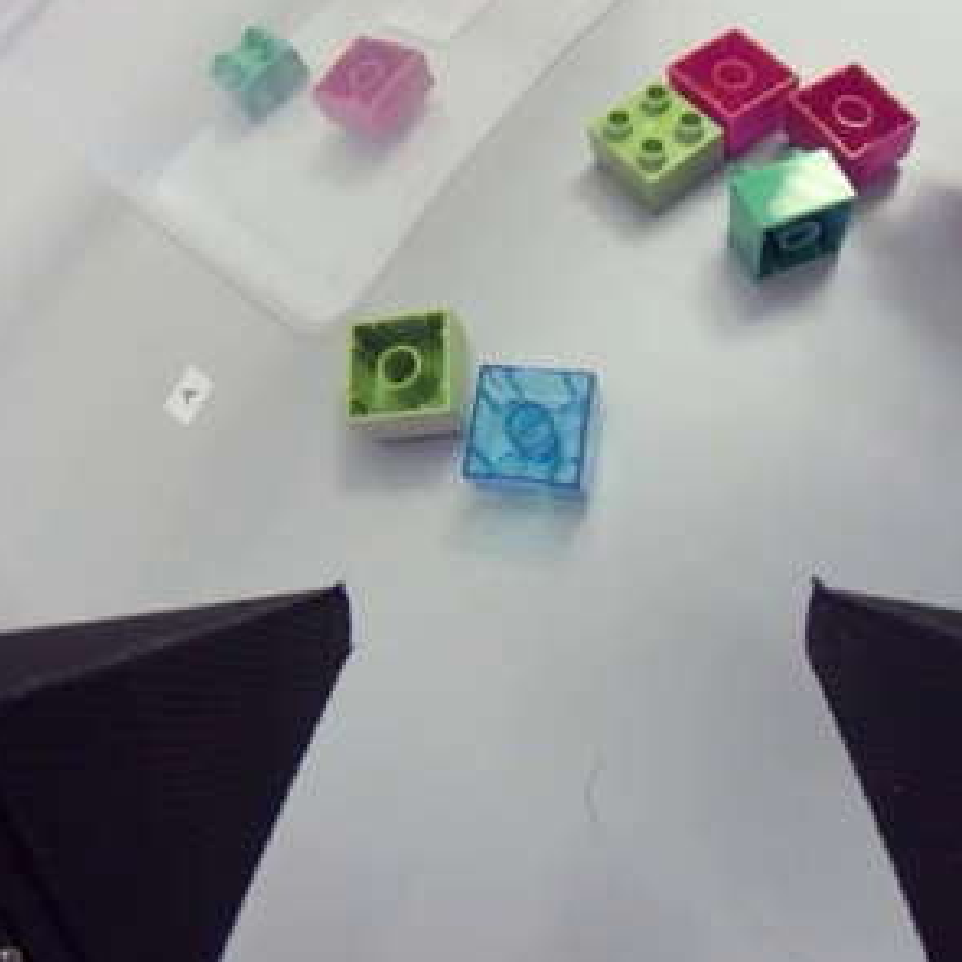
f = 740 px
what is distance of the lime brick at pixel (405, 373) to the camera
about 22 cm
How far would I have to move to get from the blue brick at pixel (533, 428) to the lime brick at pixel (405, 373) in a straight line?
about 5 cm
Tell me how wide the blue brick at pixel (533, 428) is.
about 3 cm
